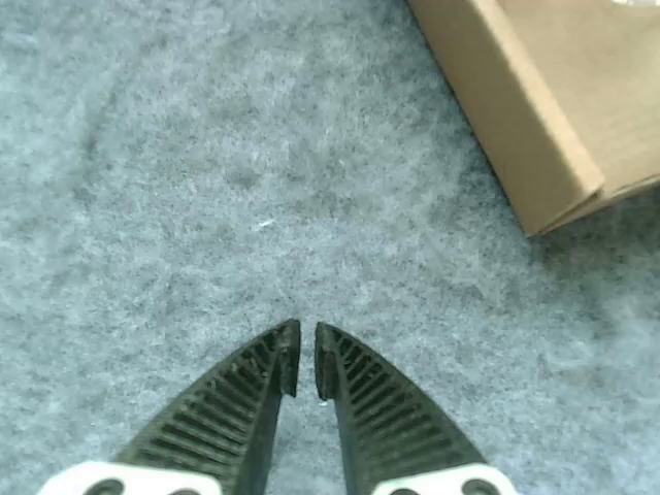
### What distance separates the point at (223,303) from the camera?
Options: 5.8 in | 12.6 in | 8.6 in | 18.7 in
5.8 in

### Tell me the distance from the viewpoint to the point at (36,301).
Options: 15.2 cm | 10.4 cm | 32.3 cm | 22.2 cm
15.2 cm

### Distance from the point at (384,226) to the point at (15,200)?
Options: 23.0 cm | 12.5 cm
12.5 cm

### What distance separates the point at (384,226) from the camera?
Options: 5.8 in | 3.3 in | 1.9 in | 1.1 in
5.8 in

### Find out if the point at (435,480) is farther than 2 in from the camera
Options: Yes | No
Yes

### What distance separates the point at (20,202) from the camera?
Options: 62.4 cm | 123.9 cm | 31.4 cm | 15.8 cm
15.8 cm

